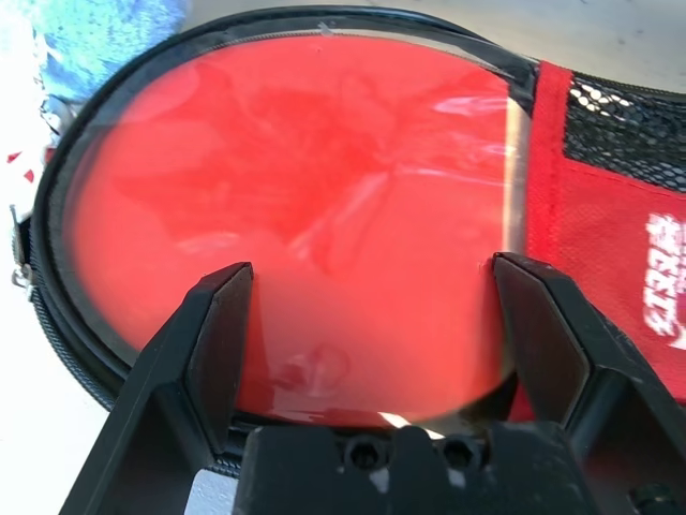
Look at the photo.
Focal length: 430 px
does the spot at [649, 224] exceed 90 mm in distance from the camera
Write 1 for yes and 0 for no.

1

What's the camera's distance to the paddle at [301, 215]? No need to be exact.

137 mm

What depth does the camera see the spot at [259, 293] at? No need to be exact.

125 mm

